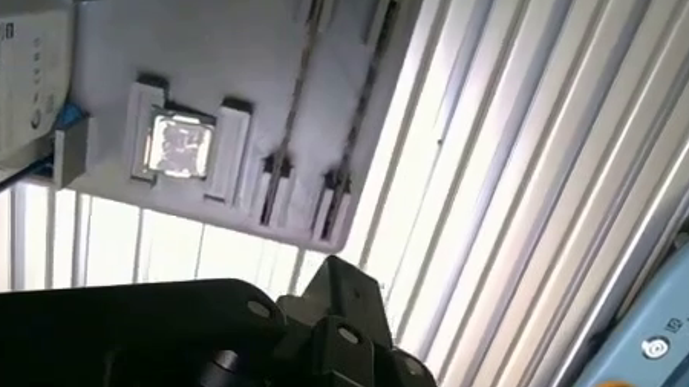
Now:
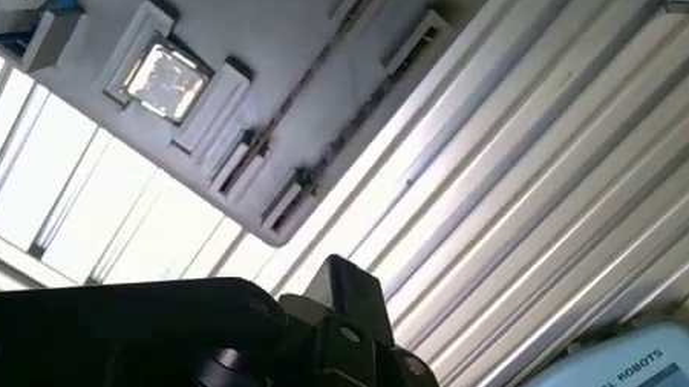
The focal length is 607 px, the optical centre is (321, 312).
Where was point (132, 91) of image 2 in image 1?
[153, 166]
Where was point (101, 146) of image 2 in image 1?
[150, 223]
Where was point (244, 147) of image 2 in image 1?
[267, 175]
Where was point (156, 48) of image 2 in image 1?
[159, 119]
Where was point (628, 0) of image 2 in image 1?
out of view
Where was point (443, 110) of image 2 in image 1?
[445, 57]
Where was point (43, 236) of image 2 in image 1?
hidden
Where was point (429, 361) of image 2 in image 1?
[531, 306]
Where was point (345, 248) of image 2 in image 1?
[403, 229]
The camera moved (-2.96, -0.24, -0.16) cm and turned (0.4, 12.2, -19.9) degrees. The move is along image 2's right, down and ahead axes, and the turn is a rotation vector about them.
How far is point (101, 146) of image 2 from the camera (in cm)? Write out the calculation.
In image 1: (150, 223)
Lens distortion: small
Without the rotation = (150, 223) rotated by (-0.4, -12.2, 19.9) degrees = (47, 140)
Disparity in x = 47 - 101 = -54 px
Pixels from centre = 47 - 321 = -274 px
Depth = (focal length * move right - pixels from centre * move ahead) / disparity = (607 * (-2.96) - (-274) * (-0.16)) / (-54) = (-1796.72 - 43.84) / (-54) = -1840.56 / (-54) = 34.1 cm
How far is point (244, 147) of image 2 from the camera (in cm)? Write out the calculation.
In image 1: (267, 175)
Lens distortion: small
Without the rotation = (267, 175) rotated by (-0.4, -12.2, 19.9) degrees = (187, 142)
Disparity in x = 187 - 244 = -57 px
Pixels from centre = 187 - 321 = -134 px
Depth = (focal length * move right - pixels from centre * move ahead) / disparity = (607 * (-2.96) - (-134) * (-0.16)) / (-57) = (-1796.72 - 21.44) / (-57) = -1818.16 / (-57) = 31.9 cm
